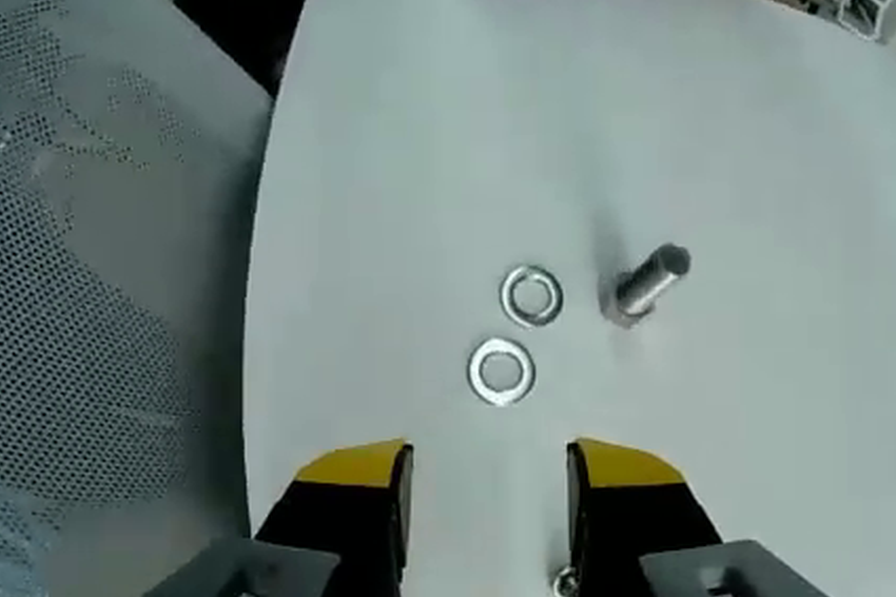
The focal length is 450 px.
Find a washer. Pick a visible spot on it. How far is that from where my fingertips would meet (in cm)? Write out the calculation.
Where the fingertips would meet: at (505, 429), depth ~ 12.8 cm
Washer: at (494, 347), depth ~ 24.0 cm
Forward = object depth - fingertip depth = 24.0 - 12.8 = 11.2 cm
Right of the fingertips ~ 0.3 cm
Down from the fingertips ~ -0.1 cm
Straight-line distance = sqrt(forward**2 + right**2 + down**2) = sqrt(11.2**2 + 0.3**2 + (-0.1)**2) = 11.2 cm
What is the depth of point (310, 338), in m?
0.237
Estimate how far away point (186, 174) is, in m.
0.242
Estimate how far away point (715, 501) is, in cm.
20.6
